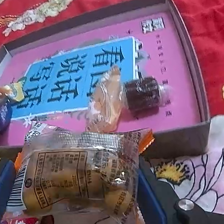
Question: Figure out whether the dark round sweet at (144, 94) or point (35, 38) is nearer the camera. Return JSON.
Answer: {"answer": "dark round sweet at (144, 94)"}

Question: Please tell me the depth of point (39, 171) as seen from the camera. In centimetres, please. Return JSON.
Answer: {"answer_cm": 9.5}

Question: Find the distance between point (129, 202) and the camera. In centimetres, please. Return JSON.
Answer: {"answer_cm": 9.2}

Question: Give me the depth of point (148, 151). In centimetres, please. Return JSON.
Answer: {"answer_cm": 16.1}

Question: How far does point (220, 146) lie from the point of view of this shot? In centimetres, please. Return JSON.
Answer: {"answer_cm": 14.9}

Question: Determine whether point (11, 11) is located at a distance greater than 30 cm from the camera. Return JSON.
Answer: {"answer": true}

